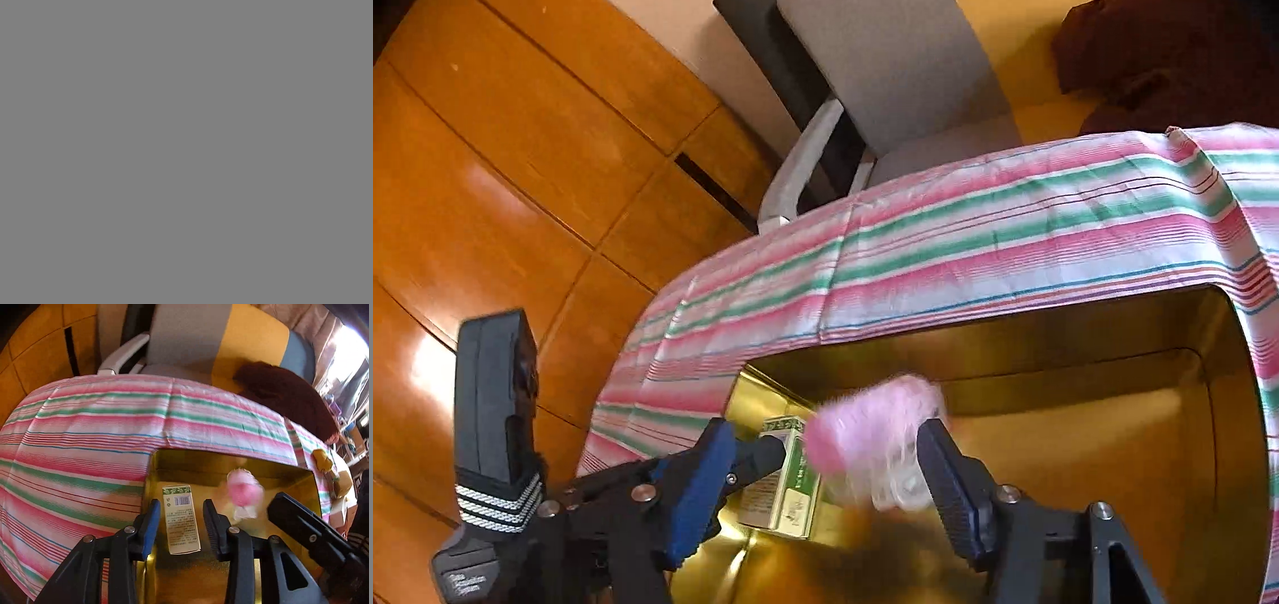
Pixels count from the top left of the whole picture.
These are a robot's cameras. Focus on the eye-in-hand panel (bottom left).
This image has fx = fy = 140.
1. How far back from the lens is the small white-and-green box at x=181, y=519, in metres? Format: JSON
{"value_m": 0.130}
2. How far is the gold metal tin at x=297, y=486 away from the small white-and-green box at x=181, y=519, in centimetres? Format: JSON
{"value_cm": 23.6}
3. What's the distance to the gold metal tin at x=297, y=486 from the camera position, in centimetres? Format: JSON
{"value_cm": 20.4}
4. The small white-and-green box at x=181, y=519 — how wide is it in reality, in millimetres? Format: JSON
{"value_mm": 30}
